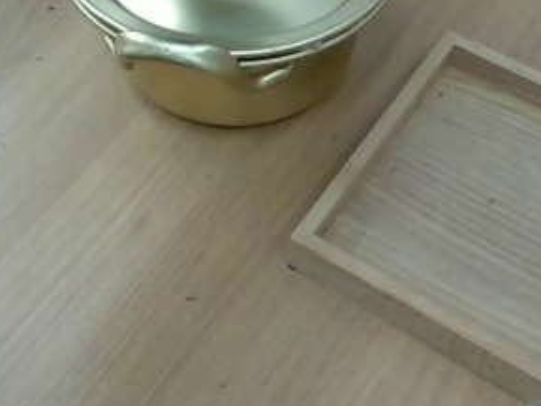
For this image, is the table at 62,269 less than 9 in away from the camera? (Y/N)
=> N
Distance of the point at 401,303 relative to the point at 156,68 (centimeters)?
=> about 16.1 cm
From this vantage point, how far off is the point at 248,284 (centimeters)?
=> about 34.1 cm
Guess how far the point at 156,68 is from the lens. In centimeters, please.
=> about 35.7 cm
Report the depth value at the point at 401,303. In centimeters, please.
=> about 31.2 cm
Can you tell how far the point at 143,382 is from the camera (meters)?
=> about 0.315 m
